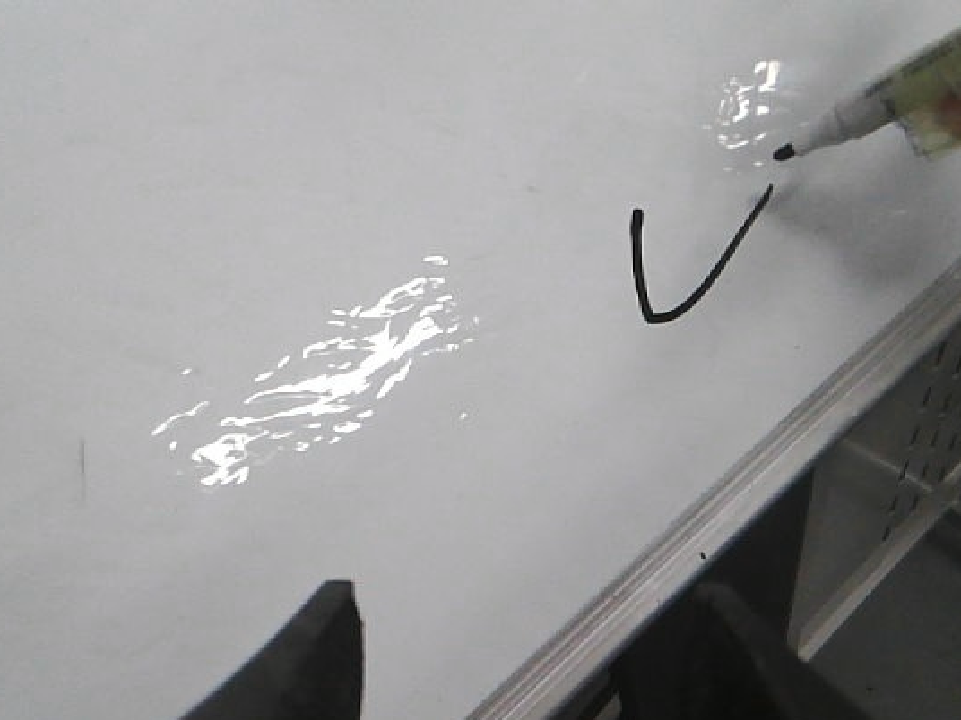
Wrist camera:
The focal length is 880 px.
Input: aim check on the whiteboard at (296, 326), tolerance 40 mm
Output: No.
Input: Quick check: fingertips to the whiteboard at (296, 326), along the approach axis, how far? Measure in mm. No need to be exact.
Output: 144 mm.
